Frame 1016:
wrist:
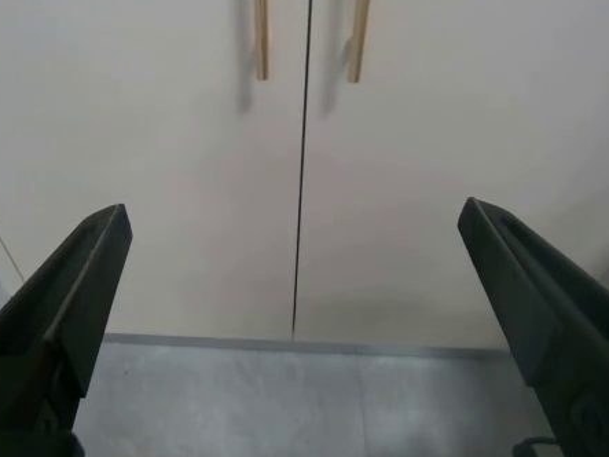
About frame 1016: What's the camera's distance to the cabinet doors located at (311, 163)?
490mm

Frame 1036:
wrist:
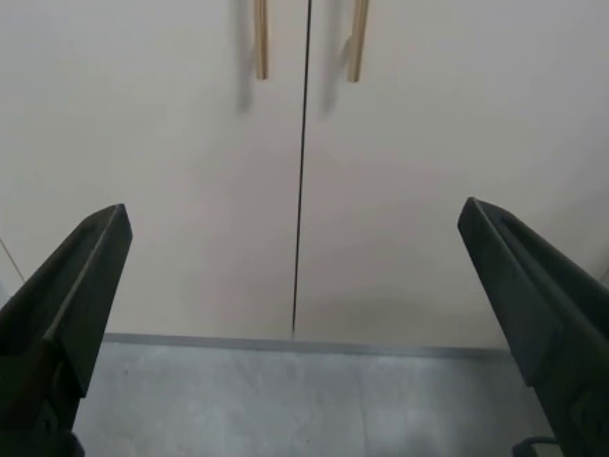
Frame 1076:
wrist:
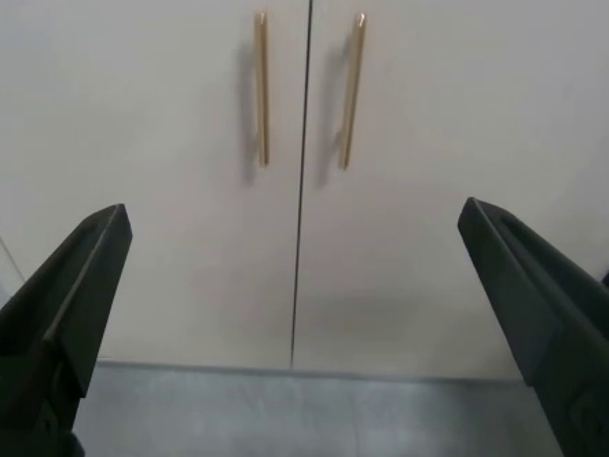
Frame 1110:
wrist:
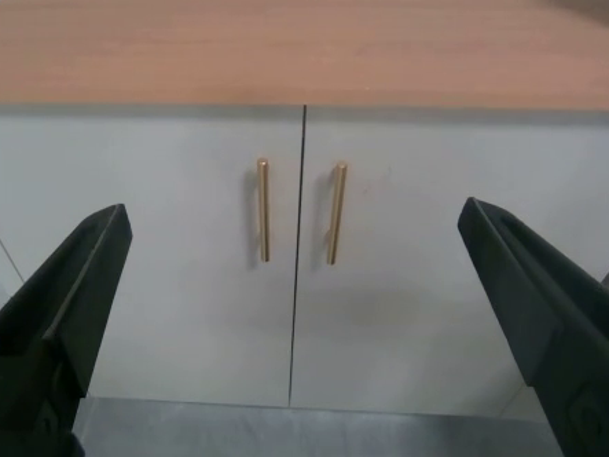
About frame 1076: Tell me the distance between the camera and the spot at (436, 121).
460mm

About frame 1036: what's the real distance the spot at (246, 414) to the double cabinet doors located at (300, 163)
459mm

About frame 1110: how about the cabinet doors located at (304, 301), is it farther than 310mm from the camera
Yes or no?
yes

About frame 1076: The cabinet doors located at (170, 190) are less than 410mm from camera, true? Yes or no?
no

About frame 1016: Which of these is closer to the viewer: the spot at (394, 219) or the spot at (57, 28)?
the spot at (57, 28)

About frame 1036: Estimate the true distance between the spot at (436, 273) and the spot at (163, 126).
401mm

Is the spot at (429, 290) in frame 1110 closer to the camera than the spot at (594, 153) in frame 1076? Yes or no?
no

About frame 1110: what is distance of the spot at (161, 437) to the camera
909mm

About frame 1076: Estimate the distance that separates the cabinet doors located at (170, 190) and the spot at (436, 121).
301mm

